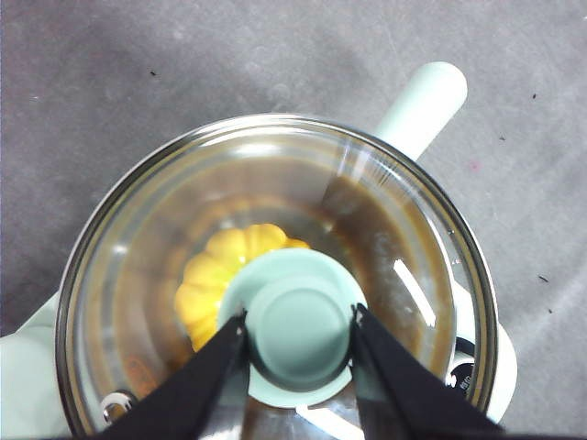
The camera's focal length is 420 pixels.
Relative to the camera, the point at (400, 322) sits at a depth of 17 centimeters.
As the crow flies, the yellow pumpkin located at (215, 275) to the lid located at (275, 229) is 3 centimeters.
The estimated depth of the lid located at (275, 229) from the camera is 19 centimeters.
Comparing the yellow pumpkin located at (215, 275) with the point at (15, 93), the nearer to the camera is the yellow pumpkin located at (215, 275).
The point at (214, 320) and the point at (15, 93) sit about 26 centimeters from each other.
